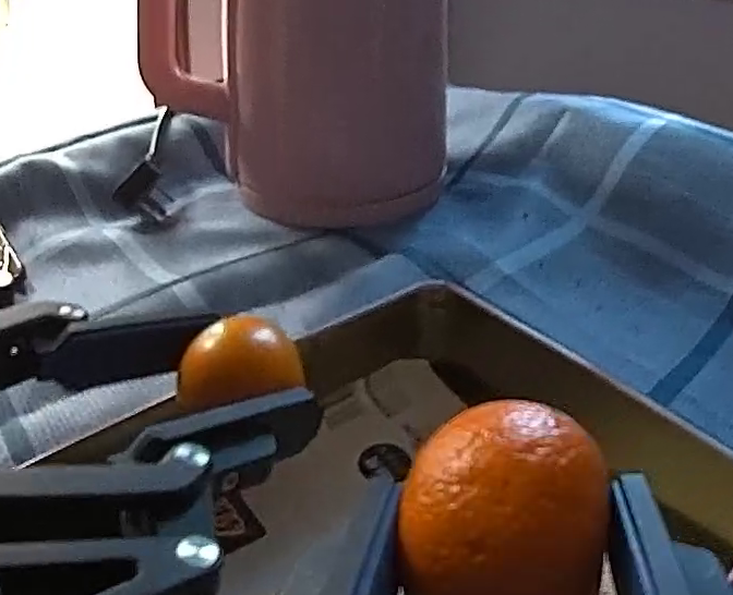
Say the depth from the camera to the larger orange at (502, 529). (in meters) Approx. 0.094 meters.
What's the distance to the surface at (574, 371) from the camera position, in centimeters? Approx. 20.9 centimeters.
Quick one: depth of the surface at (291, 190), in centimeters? Approx. 38.6 centimeters.
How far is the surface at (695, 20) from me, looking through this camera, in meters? Approx. 1.140 meters.
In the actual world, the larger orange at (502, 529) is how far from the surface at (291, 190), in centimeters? Approx. 31.5 centimeters.
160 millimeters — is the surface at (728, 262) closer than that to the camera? No.
